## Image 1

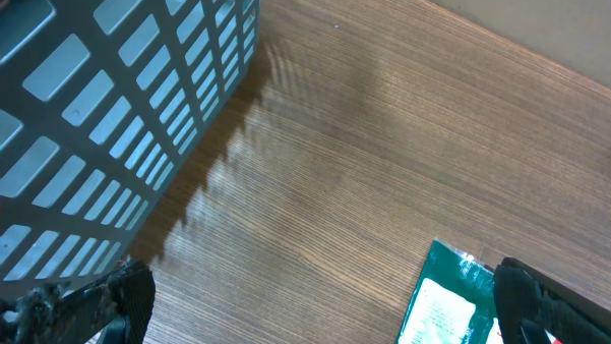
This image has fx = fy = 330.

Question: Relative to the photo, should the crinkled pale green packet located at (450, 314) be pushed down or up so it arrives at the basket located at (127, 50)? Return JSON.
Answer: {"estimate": "up"}

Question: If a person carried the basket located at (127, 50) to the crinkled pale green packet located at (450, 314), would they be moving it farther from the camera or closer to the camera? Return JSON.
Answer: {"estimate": "farther"}

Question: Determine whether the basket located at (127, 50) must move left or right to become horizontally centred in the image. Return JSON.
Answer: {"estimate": "right"}

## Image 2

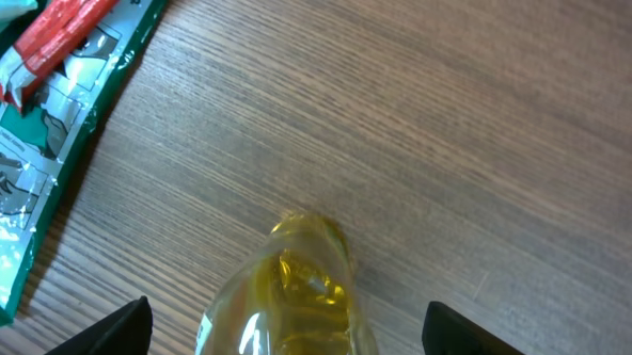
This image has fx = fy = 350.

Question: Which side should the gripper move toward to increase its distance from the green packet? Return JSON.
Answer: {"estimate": "right"}

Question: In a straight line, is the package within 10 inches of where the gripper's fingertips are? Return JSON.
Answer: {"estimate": true}

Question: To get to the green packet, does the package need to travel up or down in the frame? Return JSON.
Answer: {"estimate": "down"}

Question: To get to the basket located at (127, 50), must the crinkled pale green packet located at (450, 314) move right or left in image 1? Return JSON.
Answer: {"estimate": "left"}

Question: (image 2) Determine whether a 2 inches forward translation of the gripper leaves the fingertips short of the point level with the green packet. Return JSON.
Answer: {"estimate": true}

